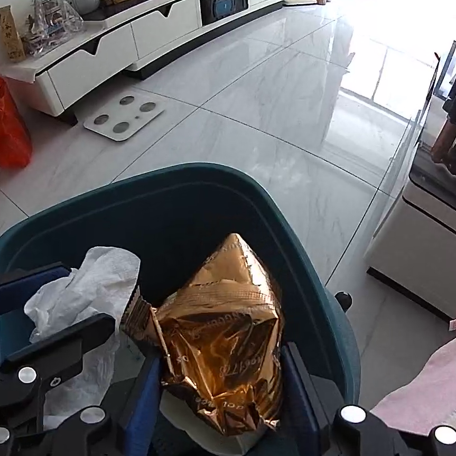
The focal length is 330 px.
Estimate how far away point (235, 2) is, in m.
1.484
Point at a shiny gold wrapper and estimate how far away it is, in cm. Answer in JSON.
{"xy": [219, 329], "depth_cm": 11.5}
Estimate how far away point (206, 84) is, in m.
1.365
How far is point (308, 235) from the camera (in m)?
0.985
